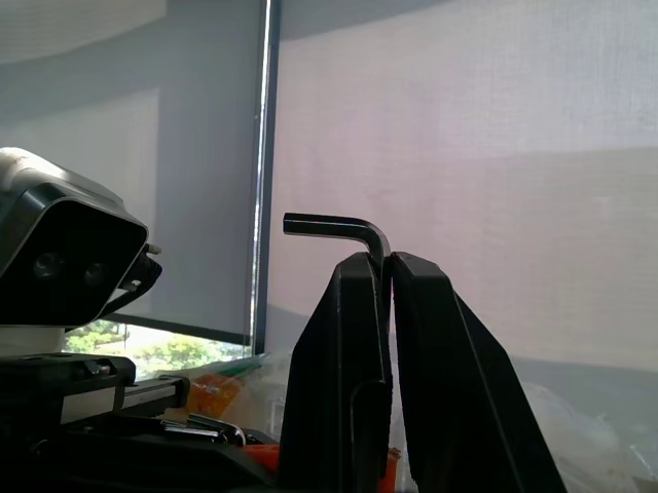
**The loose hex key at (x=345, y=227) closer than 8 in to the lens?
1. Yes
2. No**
1. Yes

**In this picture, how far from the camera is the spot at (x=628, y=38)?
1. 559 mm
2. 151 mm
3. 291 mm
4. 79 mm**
1. 559 mm

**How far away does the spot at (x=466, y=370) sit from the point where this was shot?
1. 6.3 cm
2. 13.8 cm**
1. 6.3 cm

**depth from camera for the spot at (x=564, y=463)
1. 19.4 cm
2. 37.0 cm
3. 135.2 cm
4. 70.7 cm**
2. 37.0 cm

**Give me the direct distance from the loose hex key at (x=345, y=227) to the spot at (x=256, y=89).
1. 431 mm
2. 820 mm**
2. 820 mm

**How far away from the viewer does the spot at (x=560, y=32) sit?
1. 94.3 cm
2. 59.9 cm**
2. 59.9 cm

